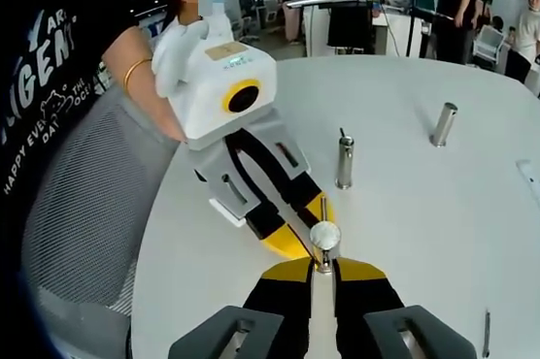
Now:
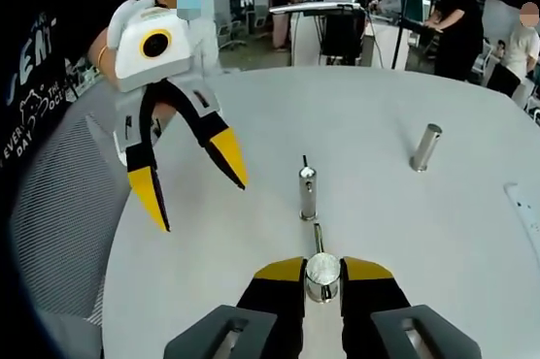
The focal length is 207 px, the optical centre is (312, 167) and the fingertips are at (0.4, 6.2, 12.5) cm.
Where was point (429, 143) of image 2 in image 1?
[447, 120]
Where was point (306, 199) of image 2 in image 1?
[343, 166]
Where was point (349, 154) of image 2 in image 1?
[374, 132]
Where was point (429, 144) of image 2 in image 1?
[447, 121]
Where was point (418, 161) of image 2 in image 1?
[437, 138]
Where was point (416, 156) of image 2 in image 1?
[435, 134]
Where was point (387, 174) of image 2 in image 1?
[409, 149]
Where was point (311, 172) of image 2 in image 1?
[350, 140]
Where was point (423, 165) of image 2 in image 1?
[442, 141]
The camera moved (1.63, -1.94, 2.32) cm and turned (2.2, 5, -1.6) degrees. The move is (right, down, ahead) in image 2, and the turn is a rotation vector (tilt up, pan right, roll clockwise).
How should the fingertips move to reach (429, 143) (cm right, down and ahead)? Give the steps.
In image 1: (447, 120)
Lens distortion: too large to triangulate
Depth by eye: about 21.6 cm
Right of the camera: about 13.9 cm
Down from the camera: about -2.9 cm
From the fingertips = (right, down, depth) - fingertips = (13.9, -2.9, 21.6) - (0.4, 6.2, 12.5) = (13.5, -9.1, 9.1) cm
If I closed now, would that point be between the fingertips? no
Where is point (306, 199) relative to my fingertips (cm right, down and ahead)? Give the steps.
In image 1: (343, 166)
Lens distortion: small
Corrected for the turn = (343, 166) rotated by (-2.2, -5, 1.6) degrees = (325, 175)
Shift in y = 175 - 199 = -24 px
Pixels from centre = 175 - 167 = 8 px
Depth = (focal length * move down - pixels from centre * move ahead) / shift = (207 * (-1.94) - 8 * 2.32) / (-24) = (-401.58 - 18.56) / (-24) = -420.14 / (-24) = 17.5 cm
Right of the camera = (x - centre x) * depth / focal length = (306 - 312) * 17.5 / 207 = -0.5 cm
Down from the camera = (y - centre y) * depth / focal length = (199 - 167) * 17.5 / 207 = 2.7 cm
From the fingertips = (right, down, depth) - fingertips = (-0.5, 2.7, 17.5) - (0.4, 6.2, 12.5) = (-0.9, -3.5, 5.0) cm
If I closed now, would that point be between the fingertips? no
